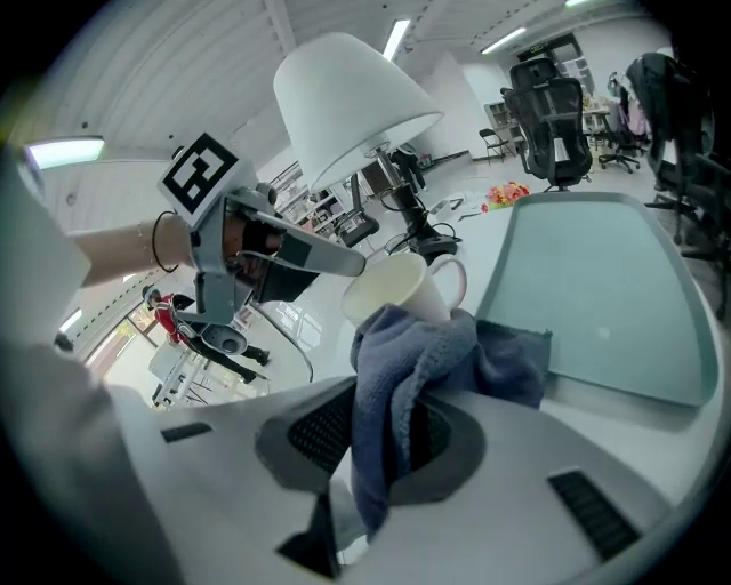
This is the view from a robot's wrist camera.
Which one's further back, pixel column 265, row 170 or pixel column 211, row 246?
(A) pixel column 265, row 170
(B) pixel column 211, row 246
A
Which one's further back, pixel column 483, row 184 or pixel column 454, row 142?
(A) pixel column 454, row 142
(B) pixel column 483, row 184
A
Which one's further back, pixel column 380, row 405 or pixel column 252, row 291?
(A) pixel column 252, row 291
(B) pixel column 380, row 405
A
